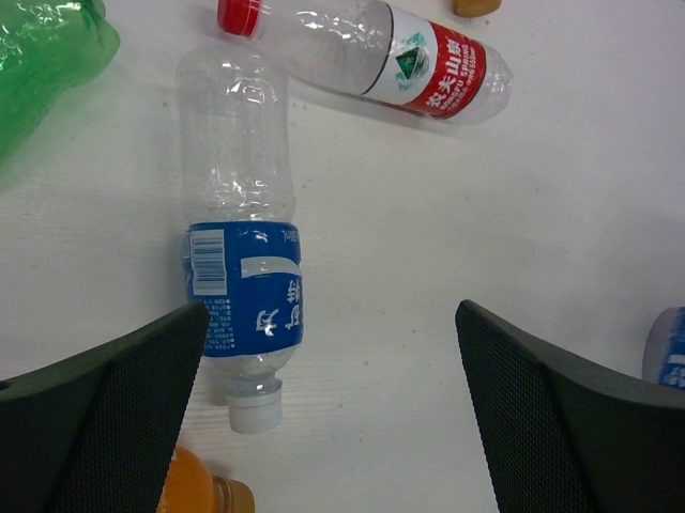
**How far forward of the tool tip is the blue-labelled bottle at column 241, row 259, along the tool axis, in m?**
Approximately 0.06 meters.

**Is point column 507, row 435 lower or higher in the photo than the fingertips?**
Point column 507, row 435 is lower in the photo.

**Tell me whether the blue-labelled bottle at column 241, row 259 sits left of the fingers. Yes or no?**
yes

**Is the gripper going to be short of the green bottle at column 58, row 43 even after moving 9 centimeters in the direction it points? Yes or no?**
yes

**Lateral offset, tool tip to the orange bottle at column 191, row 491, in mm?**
For the orange bottle at column 191, row 491: 69 millimeters left.

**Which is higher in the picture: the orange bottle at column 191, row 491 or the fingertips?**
The fingertips are higher in the picture.

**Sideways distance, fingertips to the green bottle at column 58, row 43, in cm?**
About 12 centimeters left, I think.

